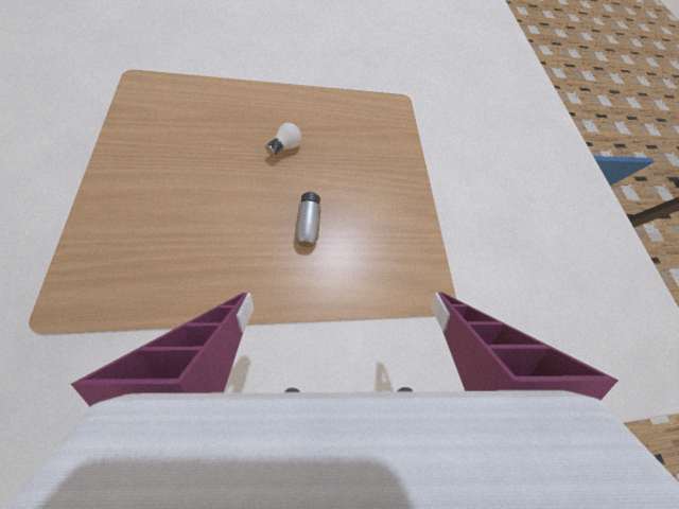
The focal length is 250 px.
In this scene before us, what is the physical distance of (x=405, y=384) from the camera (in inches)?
8.24

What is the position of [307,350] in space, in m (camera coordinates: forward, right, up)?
(0.209, -0.027, -0.081)

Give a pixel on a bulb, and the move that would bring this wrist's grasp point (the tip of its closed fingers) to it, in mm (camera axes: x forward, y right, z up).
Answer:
[284,139], offset (115, -59, 148)

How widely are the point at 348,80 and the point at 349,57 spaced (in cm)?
4.8

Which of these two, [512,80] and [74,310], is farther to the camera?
[512,80]

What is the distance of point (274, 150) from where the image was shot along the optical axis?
0.841 ft

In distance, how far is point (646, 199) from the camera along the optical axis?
5.612 ft

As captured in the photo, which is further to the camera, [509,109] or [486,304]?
[509,109]

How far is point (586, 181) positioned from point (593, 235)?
85 millimetres

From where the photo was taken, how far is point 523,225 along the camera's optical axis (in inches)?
11.36

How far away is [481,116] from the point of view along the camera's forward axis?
350 millimetres

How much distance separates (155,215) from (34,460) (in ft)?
0.615

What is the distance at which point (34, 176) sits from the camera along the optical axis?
0.231 metres

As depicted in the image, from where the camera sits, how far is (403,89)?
13.69 inches

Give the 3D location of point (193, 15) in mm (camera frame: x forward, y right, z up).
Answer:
(345, -205, 335)

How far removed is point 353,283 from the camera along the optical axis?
232 millimetres

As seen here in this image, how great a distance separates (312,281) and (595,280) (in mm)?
314

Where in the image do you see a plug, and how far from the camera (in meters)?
(308, 220), 0.225 meters

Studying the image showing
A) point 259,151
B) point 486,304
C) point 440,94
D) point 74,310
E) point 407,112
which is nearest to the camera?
point 74,310
